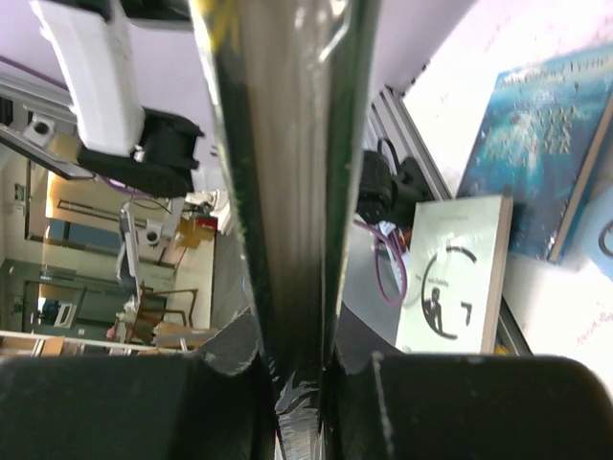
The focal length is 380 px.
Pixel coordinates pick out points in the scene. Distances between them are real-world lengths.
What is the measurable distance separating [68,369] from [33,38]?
0.806 m

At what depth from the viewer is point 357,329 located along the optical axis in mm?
91

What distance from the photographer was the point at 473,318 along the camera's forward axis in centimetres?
39.1

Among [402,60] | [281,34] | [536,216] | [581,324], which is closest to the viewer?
[281,34]

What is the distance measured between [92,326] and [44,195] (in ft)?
6.021

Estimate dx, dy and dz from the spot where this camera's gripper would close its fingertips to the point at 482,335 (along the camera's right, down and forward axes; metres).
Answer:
(0.181, 0.085, 0.227)

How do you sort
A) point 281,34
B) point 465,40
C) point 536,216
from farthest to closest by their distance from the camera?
point 465,40
point 536,216
point 281,34

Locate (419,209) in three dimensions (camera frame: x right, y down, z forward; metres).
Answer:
(0.158, -0.030, 0.518)

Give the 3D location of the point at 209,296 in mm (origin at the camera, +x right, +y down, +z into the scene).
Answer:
(-1262, 871, 4960)

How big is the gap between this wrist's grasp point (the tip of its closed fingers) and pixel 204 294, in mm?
5121

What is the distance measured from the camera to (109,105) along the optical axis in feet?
1.176

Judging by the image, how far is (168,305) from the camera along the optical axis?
5.211 m

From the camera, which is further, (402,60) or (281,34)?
(402,60)

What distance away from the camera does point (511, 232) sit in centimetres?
39.1

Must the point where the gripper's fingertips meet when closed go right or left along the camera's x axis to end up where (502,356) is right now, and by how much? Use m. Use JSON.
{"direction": "right", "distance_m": 0.020}

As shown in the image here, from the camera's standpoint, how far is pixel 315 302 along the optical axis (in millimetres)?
75

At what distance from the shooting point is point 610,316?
325 millimetres

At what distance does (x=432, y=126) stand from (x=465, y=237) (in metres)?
0.251

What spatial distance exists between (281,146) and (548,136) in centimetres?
42.4

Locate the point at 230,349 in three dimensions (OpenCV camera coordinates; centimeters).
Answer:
(-1.6, 2.5, 8.0)

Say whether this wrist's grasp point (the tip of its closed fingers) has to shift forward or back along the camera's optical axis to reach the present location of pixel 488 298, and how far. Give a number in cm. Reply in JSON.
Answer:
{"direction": "forward", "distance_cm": 23.0}

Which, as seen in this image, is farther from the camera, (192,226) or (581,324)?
(192,226)

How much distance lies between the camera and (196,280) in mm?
5231

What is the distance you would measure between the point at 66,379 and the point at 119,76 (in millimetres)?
367

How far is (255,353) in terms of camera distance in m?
0.078

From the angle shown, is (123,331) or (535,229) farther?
(123,331)

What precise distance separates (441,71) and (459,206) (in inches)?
11.68
